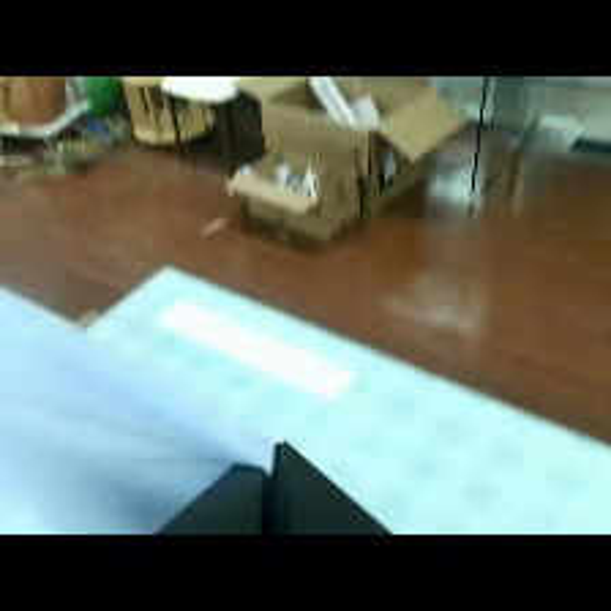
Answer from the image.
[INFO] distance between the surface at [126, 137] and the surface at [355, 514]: 127.7 cm
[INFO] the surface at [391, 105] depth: 103.1 cm
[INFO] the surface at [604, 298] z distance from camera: 81.4 cm
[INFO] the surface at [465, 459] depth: 65.9 cm
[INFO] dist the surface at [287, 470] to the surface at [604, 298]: 78.2 cm
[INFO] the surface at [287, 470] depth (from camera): 16.9 cm
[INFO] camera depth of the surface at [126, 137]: 129.5 cm
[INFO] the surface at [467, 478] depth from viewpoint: 64.3 cm
